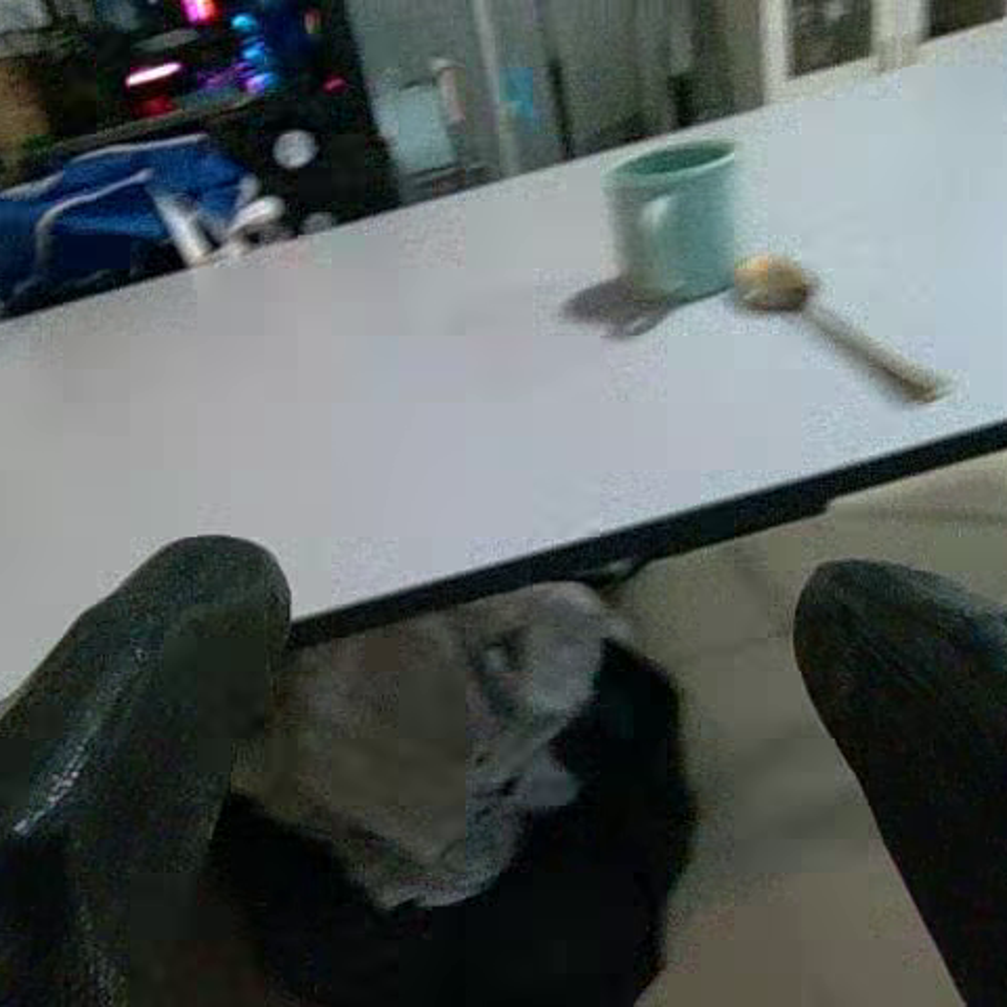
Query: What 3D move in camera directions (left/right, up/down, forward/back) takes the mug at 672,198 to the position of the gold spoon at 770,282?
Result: right 58 millimeters, then down 46 millimeters, then forward 5 millimeters
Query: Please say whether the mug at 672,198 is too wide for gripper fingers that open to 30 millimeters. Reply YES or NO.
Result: YES
